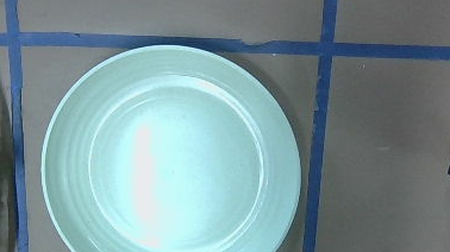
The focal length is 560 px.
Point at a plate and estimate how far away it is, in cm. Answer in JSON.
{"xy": [173, 170], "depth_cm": 43.8}
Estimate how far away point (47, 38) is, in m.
0.427
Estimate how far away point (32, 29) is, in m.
0.426
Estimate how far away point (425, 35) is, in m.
0.408
